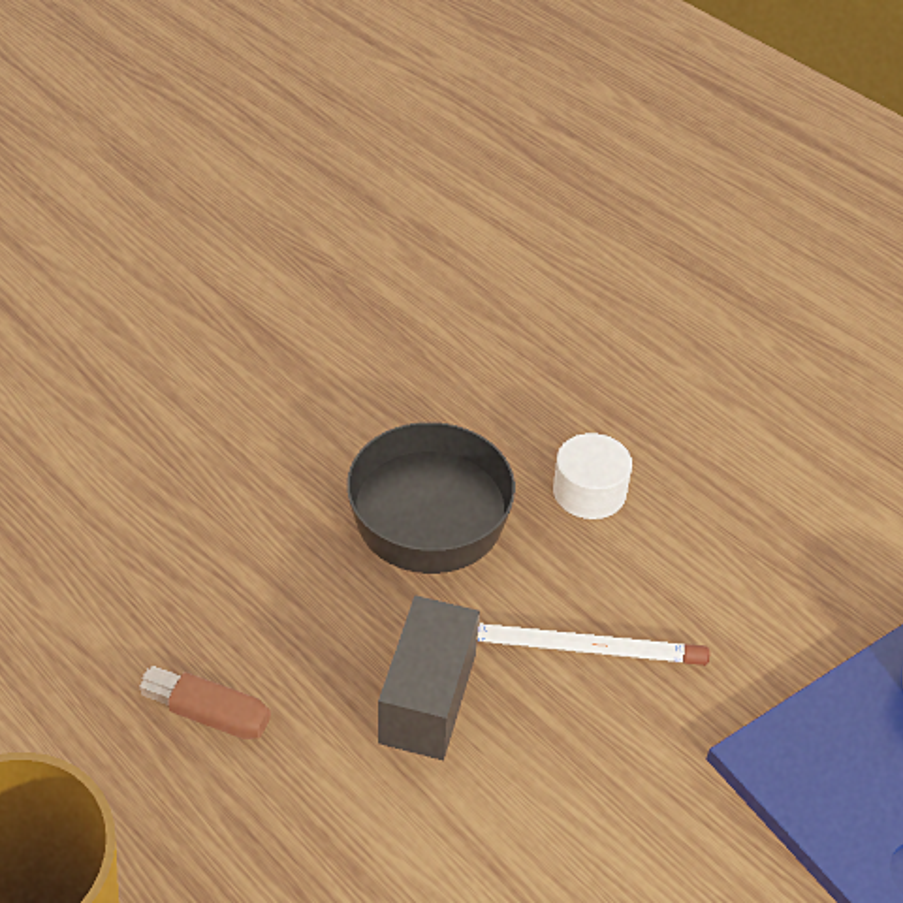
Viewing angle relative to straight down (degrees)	42°
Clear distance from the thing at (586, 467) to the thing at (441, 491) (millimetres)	22 mm
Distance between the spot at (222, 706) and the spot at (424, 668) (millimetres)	87 mm
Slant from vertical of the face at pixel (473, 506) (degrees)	90°
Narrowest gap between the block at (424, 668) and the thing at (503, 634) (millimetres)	5 mm
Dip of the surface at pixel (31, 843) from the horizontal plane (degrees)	84°
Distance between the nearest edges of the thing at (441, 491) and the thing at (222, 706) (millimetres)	93 mm
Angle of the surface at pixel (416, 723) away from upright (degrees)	0°
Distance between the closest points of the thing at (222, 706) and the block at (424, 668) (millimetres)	47 mm
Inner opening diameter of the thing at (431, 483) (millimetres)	76 mm
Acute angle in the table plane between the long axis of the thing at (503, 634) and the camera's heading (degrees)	87°
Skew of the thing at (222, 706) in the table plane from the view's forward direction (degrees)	72°
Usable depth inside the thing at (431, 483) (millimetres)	17 mm
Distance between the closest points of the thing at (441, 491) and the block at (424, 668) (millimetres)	33 mm
